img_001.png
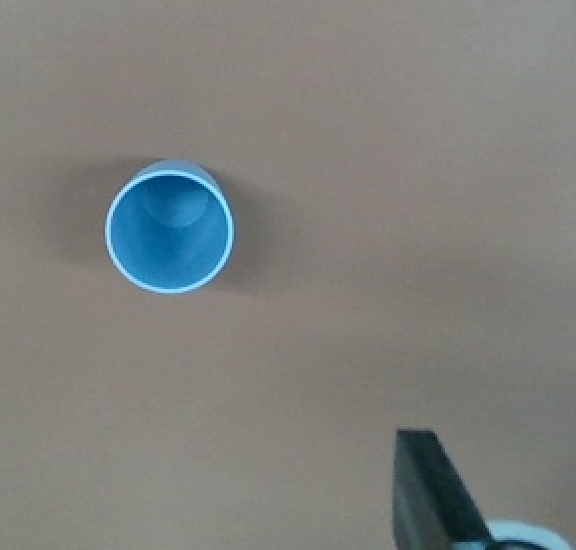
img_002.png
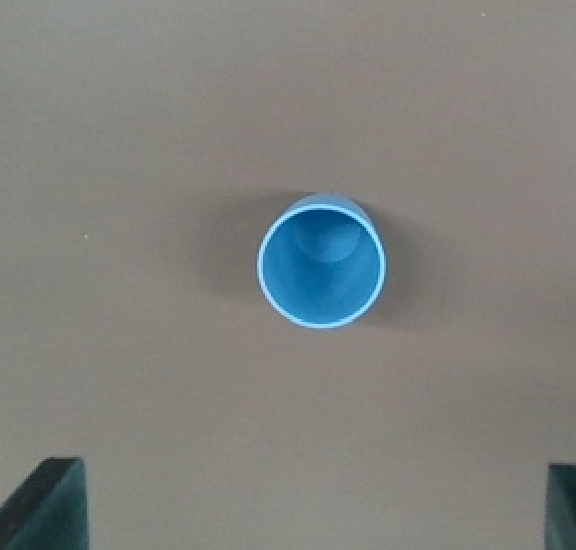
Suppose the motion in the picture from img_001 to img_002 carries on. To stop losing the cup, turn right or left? Right
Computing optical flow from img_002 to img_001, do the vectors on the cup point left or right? Left
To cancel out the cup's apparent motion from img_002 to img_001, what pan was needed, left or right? Left
